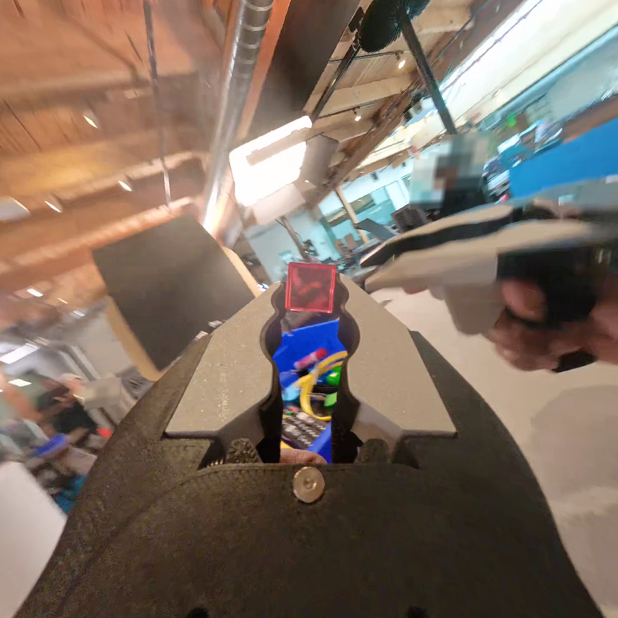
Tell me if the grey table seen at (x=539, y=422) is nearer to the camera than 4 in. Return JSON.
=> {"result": false}
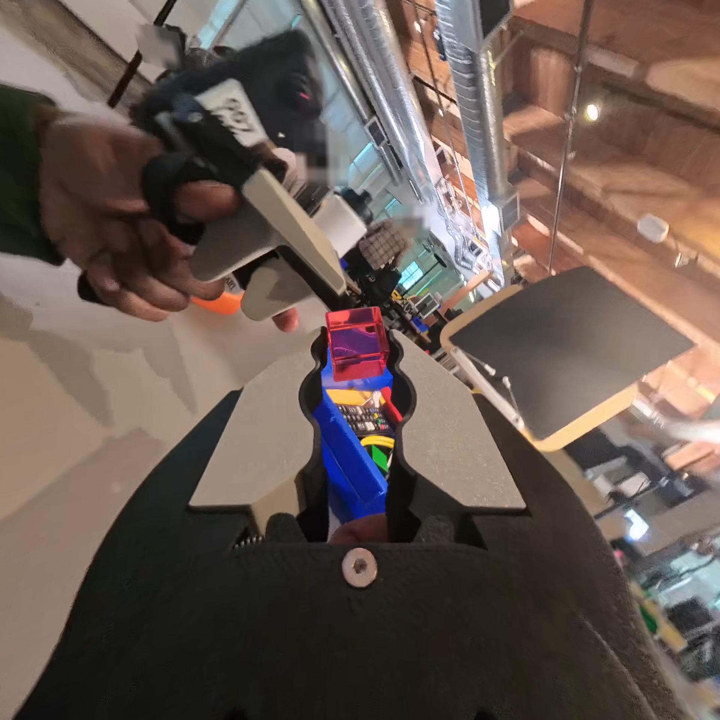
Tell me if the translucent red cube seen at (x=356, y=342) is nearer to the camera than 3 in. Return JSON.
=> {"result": false}
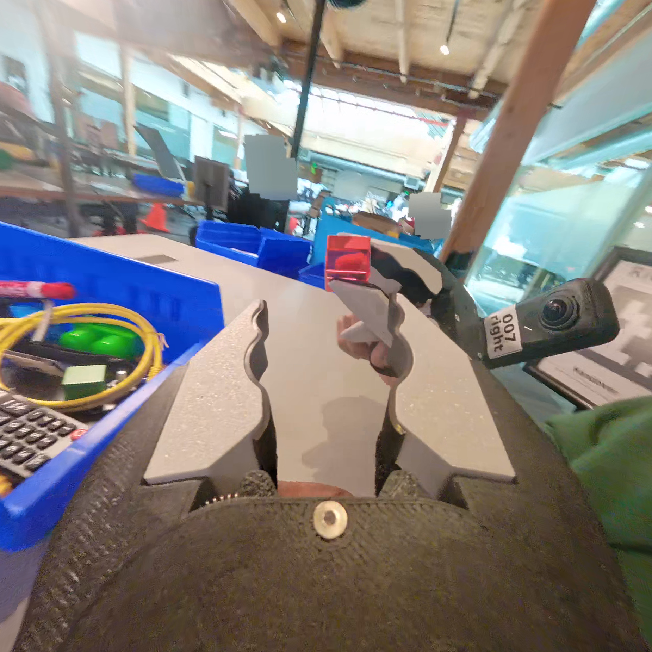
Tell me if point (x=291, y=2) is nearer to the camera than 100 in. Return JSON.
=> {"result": false}
